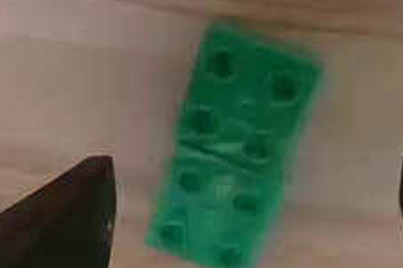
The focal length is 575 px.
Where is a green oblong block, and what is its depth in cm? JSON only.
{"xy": [236, 150], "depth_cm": 14.8}
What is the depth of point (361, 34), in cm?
15.6
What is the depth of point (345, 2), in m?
0.155
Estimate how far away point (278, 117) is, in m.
0.146
